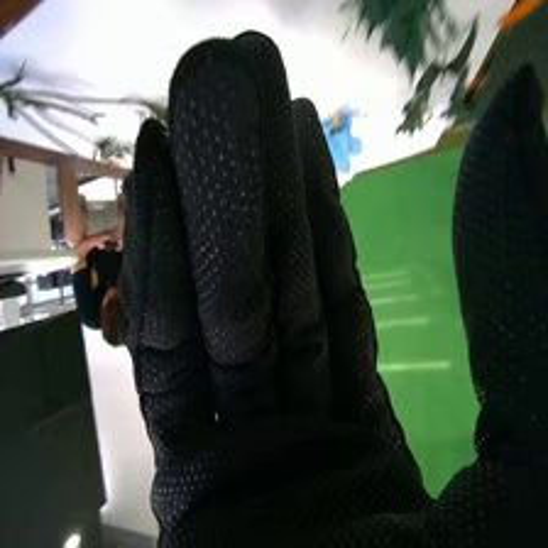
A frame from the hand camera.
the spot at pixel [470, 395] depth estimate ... 118 cm
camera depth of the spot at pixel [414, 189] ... 122 cm
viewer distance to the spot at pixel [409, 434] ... 129 cm
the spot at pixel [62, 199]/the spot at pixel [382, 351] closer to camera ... the spot at pixel [382, 351]
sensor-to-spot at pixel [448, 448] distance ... 123 cm
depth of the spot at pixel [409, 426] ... 129 cm
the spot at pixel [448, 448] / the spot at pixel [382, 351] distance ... 37 cm
